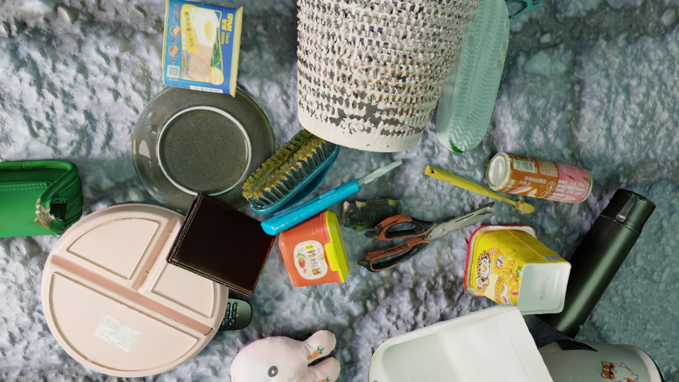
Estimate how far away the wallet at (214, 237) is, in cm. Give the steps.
Opposite edges: (181, 225), (265, 261)
True size across the line of sight ~ 11.7 cm
Size in the image = sqrt((265 - 181)**2 + (261 - 225)**2) = 91 px
Focal length ~ 490 px
Distance = focal length * true size / size in the image = 490 * 11.7 / 91 = 63.0 cm
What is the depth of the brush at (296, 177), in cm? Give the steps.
Opposite edges: (252, 209), (328, 141)
True size across the line of sight ~ 13.2 cm
Size in the image = sqrt((328 - 252)**2 + (209 - 141)**2) = 102 px
Distance = focal length * true size / size in the image = 490 * 13.2 / 102 = 63.4 cm
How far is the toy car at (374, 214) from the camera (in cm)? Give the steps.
Opposite edges: (341, 215), (400, 212)
True size across the line of sight ~ 8.3 cm
Size in the image = sqrt((400 - 341)**2 + (215 - 212)**2) = 59 px
Distance = focal length * true size / size in the image = 490 * 8.3 / 59 = 68.9 cm
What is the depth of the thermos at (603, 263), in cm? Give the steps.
Opposite edges: (638, 193), (553, 327)
True size across the line of sight ~ 24.9 cm
Size in the image = sqrt((638 - 553)**2 + (327 - 193)**2) = 159 px
Distance = focal length * true size / size in the image = 490 * 24.9 / 159 = 76.7 cm
